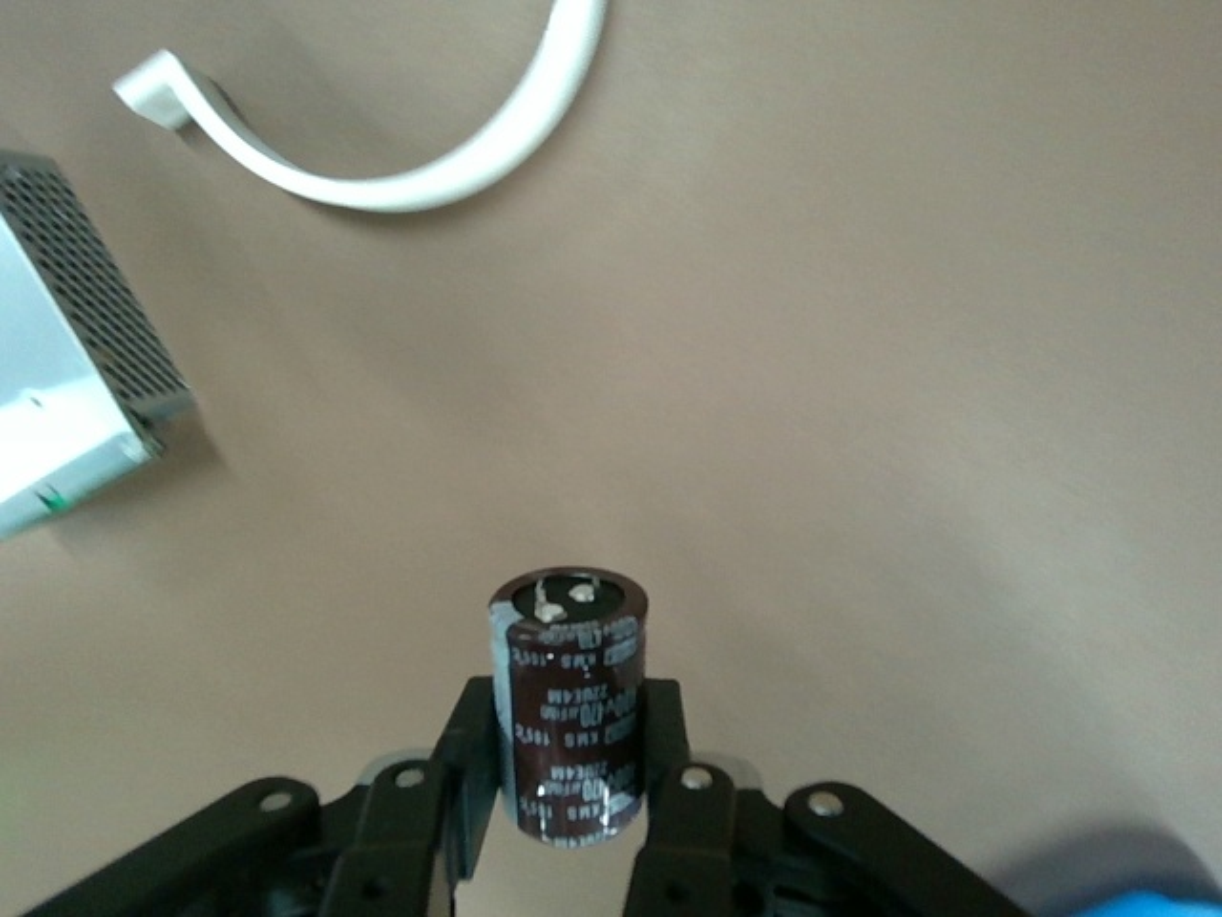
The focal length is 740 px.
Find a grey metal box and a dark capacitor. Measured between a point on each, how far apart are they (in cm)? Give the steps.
Grey metal box: at (69, 363), depth ≈ 26.9 cm
Dark capacitor: at (569, 700), depth ≈ 13.3 cm
Difference across the image ≈ 20.8 cm
Depth difference = 26.9 - 13.3 = 13.6 cm
Straight-line distance = sqrt(difference across the image^2 + depth difference^2) = sqrt(20.8^2 + 13.6^2) = 24.9 cm
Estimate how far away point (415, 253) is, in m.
0.278
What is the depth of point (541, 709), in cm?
13.4
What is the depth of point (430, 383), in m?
0.291
